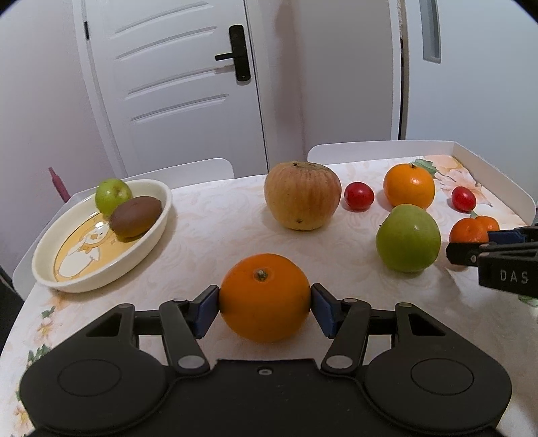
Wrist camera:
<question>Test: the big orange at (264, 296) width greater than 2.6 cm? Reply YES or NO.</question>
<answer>YES.</answer>
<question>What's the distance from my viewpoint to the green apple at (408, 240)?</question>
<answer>Looks like 16.4 cm.</answer>
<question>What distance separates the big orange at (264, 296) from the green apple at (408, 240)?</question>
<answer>About 11.5 cm, straight-line.</answer>
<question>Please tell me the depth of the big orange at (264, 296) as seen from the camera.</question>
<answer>Approximately 12.6 cm.</answer>
